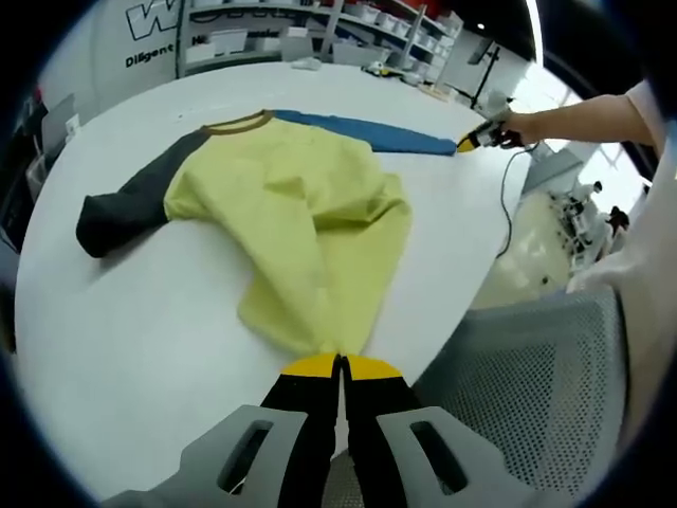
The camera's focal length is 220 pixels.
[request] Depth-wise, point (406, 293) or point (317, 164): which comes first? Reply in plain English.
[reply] The closer one is point (406, 293).
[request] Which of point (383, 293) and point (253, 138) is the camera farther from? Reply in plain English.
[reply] Point (253, 138) is the more distant one.
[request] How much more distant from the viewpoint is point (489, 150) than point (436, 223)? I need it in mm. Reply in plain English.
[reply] Around 339 mm, I think.
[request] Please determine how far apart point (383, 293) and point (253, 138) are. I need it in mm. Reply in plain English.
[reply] It comes to 291 mm.
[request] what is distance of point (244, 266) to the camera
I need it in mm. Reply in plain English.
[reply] About 184 mm.
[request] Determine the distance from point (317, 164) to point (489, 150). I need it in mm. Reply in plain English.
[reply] About 700 mm apart.
